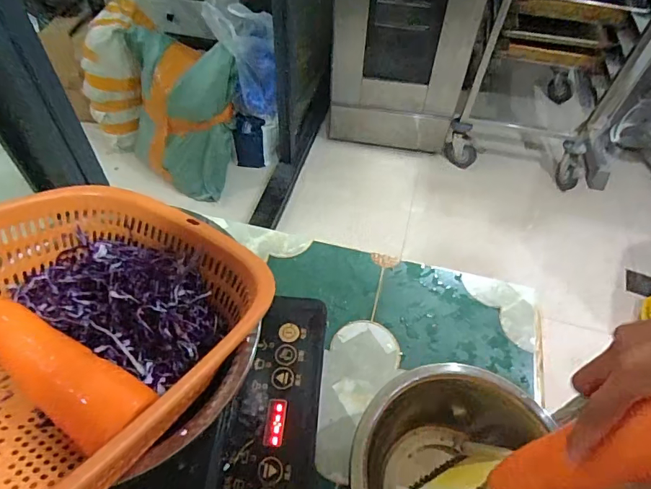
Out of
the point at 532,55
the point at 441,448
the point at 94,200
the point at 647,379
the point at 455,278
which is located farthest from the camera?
the point at 532,55

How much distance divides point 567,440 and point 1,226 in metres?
0.47

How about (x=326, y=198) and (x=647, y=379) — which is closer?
(x=647, y=379)

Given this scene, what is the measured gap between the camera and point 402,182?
1881 mm

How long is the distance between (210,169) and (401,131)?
79.3 centimetres

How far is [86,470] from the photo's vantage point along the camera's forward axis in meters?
0.22

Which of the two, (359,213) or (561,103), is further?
(561,103)

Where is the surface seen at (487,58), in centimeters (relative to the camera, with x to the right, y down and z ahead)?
(57.1, -65.4, 156.2)

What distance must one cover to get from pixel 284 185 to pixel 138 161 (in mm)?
651

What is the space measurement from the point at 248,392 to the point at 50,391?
0.617 ft

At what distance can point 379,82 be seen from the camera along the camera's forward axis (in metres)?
1.73

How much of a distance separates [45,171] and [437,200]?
1.48m

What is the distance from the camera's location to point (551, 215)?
1816 millimetres

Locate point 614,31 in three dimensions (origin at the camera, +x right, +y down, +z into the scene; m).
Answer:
(0.918, -0.677, 1.410)

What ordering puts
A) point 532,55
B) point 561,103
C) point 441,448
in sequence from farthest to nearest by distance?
point 561,103 → point 532,55 → point 441,448

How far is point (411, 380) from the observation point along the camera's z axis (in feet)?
1.42

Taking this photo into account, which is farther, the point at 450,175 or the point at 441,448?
the point at 450,175

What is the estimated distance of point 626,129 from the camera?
175.7 cm

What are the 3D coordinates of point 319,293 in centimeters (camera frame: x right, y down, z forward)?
(-0.8, 6.5, 60.2)

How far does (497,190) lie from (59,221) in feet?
5.76

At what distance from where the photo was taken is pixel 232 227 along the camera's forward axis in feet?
2.12

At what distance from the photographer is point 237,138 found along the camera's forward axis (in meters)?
1.68

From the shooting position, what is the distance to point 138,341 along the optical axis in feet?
1.18
